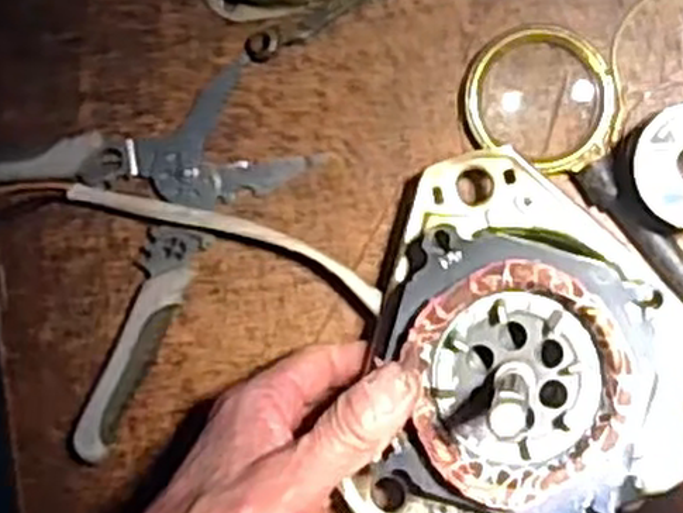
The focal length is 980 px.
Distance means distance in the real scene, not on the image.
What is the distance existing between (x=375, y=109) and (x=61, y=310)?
18.1 cm

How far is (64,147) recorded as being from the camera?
487mm

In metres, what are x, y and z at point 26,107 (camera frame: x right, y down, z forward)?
(-0.153, -0.074, 0.502)

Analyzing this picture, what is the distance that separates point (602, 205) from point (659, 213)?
4.6cm

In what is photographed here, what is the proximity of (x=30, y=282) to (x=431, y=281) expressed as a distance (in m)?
0.218

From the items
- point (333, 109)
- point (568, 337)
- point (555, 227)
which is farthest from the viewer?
point (333, 109)

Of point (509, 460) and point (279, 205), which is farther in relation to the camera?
point (279, 205)

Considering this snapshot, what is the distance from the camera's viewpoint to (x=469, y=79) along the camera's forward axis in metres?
0.451

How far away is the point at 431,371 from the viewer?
399mm

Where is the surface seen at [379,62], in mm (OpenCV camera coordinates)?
(18, -92, 463)

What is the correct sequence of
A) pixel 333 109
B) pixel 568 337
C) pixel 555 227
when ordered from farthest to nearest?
pixel 333 109 > pixel 555 227 > pixel 568 337

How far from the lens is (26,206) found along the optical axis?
50.4 centimetres

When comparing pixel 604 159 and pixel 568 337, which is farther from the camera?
pixel 604 159

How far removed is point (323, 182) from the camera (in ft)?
1.560

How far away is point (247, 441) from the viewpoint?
0.394 m

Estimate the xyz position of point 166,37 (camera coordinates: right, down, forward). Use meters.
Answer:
(-0.084, -0.106, 0.482)

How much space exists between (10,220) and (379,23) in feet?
0.672

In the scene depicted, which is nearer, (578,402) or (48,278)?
(578,402)

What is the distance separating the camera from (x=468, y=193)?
1.486 feet

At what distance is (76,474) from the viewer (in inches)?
20.23

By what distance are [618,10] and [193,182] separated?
21.8cm

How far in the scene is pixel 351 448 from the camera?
1.242 feet

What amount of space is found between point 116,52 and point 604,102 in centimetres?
23.8
